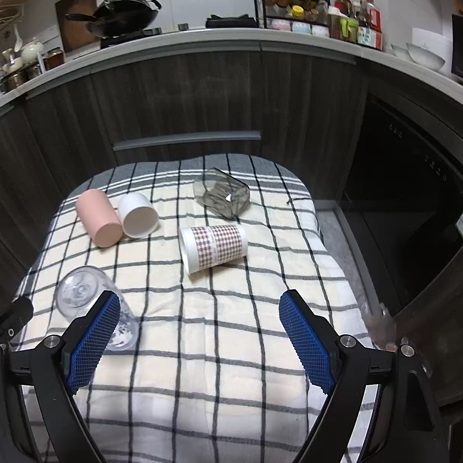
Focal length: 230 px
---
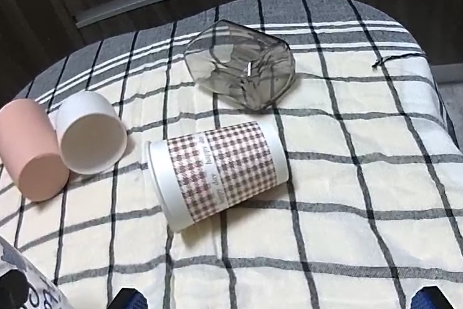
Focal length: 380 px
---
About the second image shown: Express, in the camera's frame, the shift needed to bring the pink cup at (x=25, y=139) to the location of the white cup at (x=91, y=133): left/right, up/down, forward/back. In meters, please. 0.076 meters to the right, then 0.002 meters up, then 0.007 meters forward
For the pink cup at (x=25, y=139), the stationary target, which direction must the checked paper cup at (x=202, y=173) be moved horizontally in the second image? left
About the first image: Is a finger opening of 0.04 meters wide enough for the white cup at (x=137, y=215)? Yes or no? no
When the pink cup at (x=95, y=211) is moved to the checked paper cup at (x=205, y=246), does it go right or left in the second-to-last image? right
